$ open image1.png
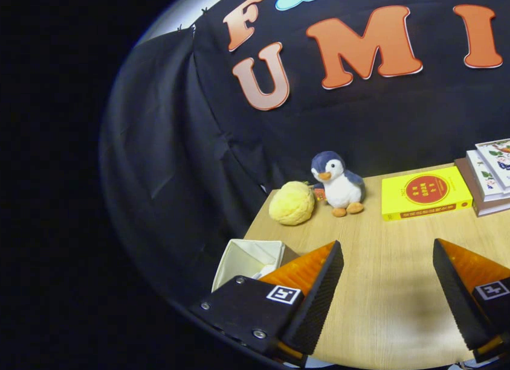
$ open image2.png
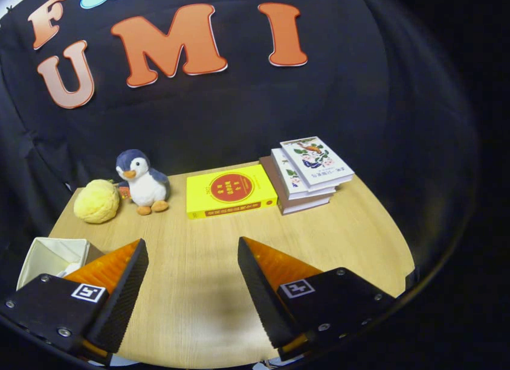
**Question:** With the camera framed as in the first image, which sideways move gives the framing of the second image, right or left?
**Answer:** Right.

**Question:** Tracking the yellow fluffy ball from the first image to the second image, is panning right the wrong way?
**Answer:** Yes.

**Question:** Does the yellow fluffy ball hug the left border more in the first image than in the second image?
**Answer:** No.

